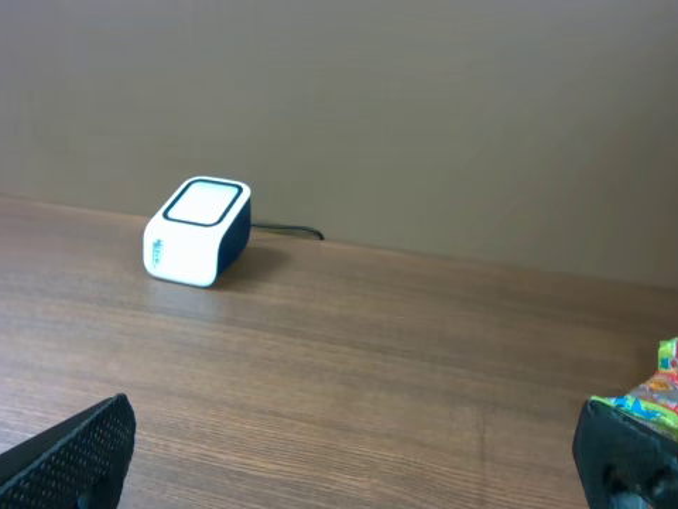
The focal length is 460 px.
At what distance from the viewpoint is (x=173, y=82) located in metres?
0.586

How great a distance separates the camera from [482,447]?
0.326 m

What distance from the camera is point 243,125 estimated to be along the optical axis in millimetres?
594

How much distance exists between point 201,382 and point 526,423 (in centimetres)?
25.8

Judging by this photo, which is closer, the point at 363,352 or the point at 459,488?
the point at 459,488

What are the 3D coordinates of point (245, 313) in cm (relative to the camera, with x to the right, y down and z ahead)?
(-9.4, 5.9, 46.5)

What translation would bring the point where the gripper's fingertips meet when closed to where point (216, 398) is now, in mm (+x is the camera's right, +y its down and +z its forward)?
(-97, 76, 261)

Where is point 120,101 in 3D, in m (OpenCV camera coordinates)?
(-0.287, -0.202, 0.609)

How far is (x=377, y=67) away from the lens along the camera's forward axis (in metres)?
0.534

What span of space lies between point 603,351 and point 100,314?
492 mm

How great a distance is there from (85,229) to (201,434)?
41.5cm

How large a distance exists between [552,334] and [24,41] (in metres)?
0.732

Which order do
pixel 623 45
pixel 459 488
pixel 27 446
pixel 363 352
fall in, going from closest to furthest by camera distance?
pixel 27 446 < pixel 459 488 < pixel 363 352 < pixel 623 45

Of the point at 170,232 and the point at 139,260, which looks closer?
the point at 170,232

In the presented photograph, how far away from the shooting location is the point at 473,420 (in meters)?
0.349

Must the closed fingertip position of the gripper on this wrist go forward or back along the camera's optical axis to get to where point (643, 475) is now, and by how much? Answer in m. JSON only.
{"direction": "back", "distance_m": 0.023}

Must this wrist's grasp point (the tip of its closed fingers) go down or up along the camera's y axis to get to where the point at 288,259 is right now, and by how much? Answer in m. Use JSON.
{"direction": "up", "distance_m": 0.028}

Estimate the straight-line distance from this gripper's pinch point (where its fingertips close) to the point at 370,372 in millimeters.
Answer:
306

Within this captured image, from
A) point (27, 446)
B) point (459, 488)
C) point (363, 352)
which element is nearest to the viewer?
point (27, 446)

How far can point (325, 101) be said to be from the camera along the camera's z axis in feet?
1.844

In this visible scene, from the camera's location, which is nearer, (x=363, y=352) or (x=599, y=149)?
(x=363, y=352)

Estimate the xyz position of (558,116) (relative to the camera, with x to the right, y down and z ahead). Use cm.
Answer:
(25.5, -16.0, 52.1)

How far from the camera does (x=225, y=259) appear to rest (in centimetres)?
51.8

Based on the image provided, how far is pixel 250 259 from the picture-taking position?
0.569 m

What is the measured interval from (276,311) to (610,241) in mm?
430

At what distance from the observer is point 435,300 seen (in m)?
0.508

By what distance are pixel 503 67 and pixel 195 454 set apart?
49.0cm
